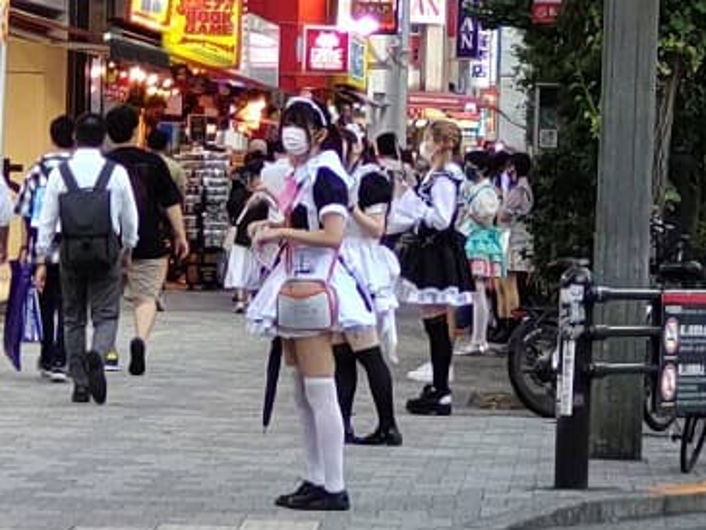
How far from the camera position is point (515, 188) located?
1616 cm

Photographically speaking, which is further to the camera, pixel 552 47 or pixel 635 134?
pixel 552 47

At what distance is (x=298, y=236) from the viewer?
26.9ft

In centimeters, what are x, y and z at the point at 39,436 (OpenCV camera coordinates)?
(-175, 95, 1054)

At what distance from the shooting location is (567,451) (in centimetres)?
893

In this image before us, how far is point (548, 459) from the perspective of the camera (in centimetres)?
1017

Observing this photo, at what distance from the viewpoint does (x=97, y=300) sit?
39.9ft

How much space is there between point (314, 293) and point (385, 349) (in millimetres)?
3499

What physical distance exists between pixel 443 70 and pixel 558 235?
57022mm

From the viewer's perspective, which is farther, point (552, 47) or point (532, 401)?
point (552, 47)

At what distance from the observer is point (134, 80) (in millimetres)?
24912

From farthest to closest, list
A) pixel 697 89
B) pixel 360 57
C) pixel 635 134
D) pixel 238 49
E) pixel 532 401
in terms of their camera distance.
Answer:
pixel 360 57 → pixel 238 49 → pixel 697 89 → pixel 532 401 → pixel 635 134

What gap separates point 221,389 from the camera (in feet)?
43.0

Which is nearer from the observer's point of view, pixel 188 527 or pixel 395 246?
pixel 188 527

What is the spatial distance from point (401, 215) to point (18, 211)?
120 inches

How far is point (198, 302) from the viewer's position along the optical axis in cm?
2150

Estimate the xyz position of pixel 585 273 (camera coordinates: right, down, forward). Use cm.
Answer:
(112, 4, 912)

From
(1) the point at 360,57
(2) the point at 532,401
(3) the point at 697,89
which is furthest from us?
(1) the point at 360,57

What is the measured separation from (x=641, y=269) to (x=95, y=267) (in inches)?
146

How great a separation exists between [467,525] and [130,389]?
5002mm

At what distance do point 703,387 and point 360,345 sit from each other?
5.97 ft

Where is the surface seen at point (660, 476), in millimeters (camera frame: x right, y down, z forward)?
(1577, 1086, 9661)

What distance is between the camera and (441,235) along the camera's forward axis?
12.7m
